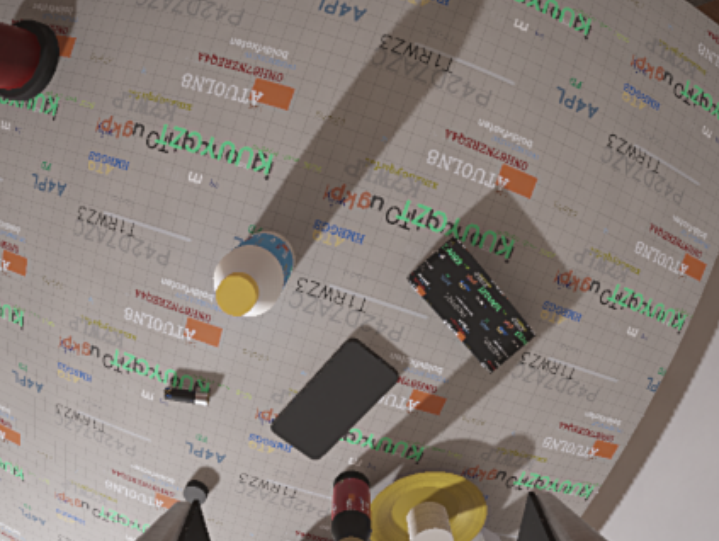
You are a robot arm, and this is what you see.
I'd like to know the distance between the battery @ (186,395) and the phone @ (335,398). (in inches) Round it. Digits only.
6
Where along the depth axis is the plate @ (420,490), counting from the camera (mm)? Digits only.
526
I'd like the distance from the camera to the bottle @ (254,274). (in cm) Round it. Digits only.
35
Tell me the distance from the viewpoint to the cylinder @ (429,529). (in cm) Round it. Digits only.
48
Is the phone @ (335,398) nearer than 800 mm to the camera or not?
yes
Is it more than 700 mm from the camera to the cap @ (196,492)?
no
